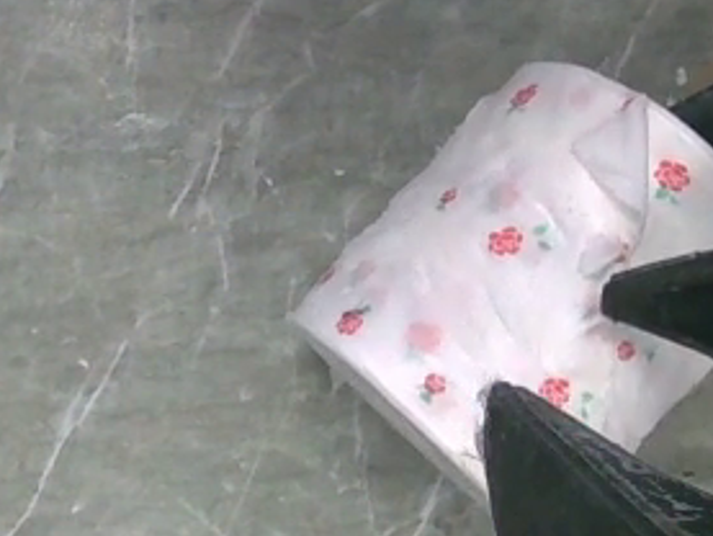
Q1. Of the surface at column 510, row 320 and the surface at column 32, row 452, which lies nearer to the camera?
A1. The surface at column 510, row 320.

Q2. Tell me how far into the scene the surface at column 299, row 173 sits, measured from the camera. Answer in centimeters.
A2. 38.2 cm.

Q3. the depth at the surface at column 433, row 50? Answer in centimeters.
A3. 39.0 cm.

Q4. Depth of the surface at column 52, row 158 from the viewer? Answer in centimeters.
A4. 37.1 cm.

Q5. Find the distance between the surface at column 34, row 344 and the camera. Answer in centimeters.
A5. 36.6 cm.

